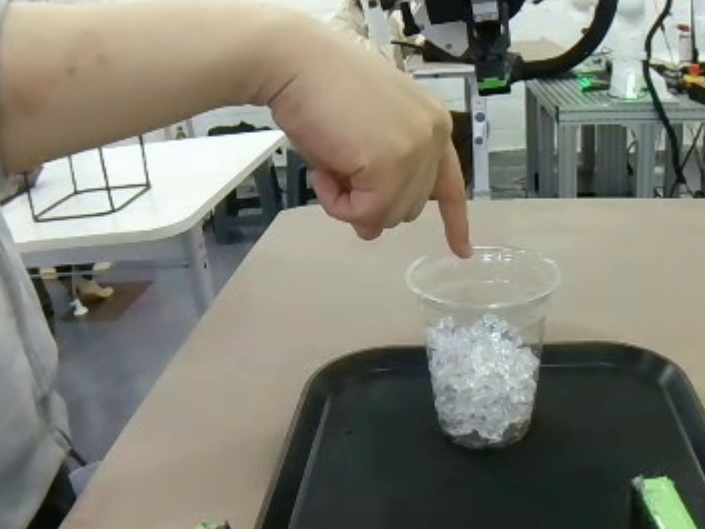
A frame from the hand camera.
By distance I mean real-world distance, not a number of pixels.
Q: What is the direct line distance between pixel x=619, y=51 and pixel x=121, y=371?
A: about 199.9 cm
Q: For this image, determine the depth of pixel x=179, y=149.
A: about 130.7 cm
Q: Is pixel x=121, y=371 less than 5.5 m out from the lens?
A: yes
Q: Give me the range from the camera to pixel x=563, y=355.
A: about 51.7 cm
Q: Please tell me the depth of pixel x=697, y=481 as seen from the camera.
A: about 37.8 cm
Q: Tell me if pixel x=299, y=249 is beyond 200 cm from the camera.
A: no
